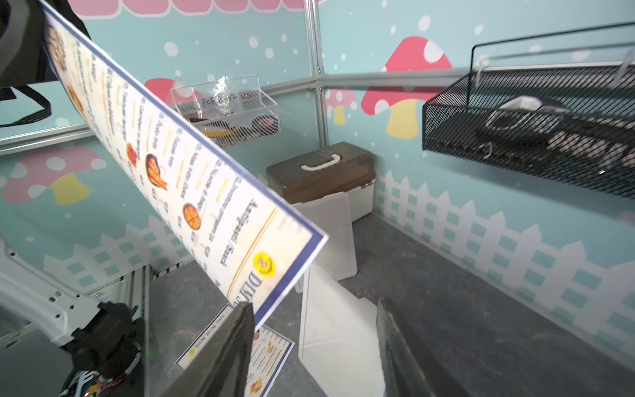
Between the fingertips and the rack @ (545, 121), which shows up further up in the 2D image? the rack @ (545, 121)
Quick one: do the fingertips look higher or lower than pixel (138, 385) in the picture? higher
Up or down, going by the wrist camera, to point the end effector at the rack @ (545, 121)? up
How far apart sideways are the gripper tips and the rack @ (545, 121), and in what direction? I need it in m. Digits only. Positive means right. 0.307
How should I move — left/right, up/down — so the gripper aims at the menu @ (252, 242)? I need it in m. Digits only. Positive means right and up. (-0.036, 0.006)
